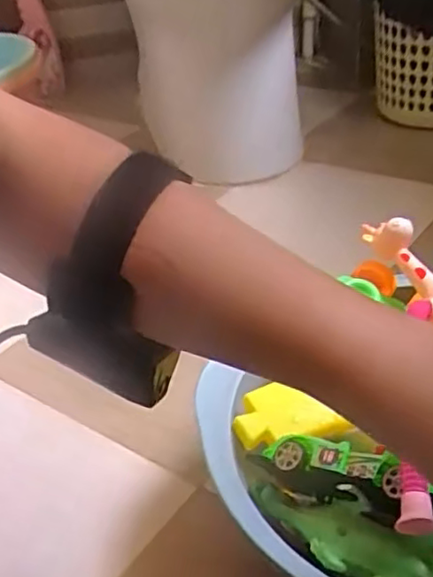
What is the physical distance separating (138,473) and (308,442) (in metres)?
0.220

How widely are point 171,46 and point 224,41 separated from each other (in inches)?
3.70

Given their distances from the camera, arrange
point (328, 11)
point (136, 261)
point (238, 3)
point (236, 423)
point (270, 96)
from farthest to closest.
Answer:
point (328, 11) → point (270, 96) → point (238, 3) → point (236, 423) → point (136, 261)

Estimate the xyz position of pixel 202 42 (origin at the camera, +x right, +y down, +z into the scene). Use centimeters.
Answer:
(-2.2, -39.3, 105.7)

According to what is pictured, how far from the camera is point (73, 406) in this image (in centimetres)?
62.2

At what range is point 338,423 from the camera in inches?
16.29

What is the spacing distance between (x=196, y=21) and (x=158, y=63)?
0.478 feet

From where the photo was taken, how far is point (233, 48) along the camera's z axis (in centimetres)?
106.3

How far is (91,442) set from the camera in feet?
1.903

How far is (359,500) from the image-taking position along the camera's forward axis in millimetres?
359

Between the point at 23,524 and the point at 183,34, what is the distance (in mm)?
805

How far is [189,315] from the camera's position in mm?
253

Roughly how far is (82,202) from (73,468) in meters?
0.362

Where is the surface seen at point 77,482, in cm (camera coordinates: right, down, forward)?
(-12.2, 17.1, 54.7)

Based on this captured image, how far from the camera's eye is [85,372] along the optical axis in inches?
12.01

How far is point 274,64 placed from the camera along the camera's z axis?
105.0 cm

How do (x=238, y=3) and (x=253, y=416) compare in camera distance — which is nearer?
(x=253, y=416)

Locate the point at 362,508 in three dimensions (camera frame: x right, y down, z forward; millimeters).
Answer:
(86, 129, 358)

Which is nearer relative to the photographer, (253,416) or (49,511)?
(253,416)

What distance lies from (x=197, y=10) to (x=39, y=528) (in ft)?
2.572

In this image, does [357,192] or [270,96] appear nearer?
[357,192]

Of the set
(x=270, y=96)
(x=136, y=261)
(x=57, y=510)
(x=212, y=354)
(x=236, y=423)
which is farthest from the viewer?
(x=270, y=96)

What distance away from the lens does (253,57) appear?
1064mm
